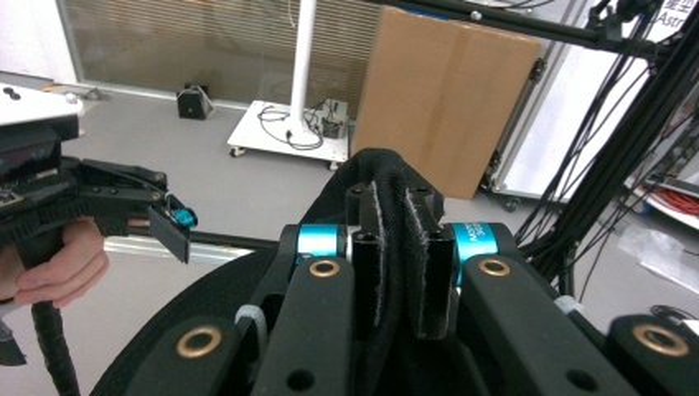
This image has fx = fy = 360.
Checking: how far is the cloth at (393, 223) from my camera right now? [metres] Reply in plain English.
Approximately 0.10 m.
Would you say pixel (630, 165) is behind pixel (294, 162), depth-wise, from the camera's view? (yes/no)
No
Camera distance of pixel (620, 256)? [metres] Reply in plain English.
1.95 m, roughly.
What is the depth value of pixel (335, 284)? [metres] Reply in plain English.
The camera is 0.07 m from pixel (335, 284).
